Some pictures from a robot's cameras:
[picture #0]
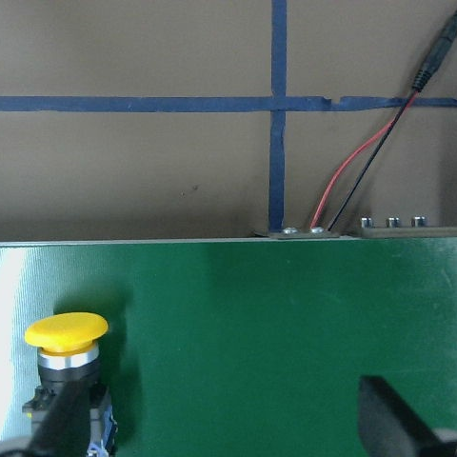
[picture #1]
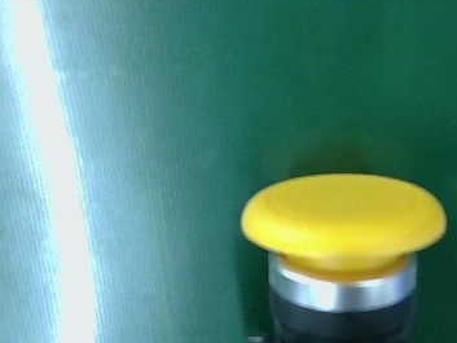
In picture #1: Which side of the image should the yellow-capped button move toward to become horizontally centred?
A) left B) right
A)

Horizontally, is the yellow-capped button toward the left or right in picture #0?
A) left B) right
A)

